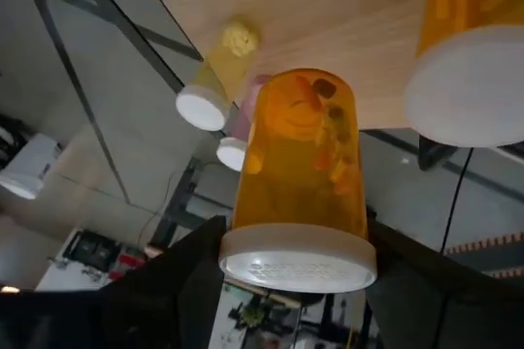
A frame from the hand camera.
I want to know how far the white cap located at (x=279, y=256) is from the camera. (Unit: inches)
I'd say 3 inches.
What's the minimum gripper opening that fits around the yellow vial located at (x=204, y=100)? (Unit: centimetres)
I'd put it at 2 centimetres.
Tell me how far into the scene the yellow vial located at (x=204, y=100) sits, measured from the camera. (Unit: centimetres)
The camera is 15 centimetres from the yellow vial located at (x=204, y=100).
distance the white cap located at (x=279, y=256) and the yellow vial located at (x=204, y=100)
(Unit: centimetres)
Looks like 9 centimetres.
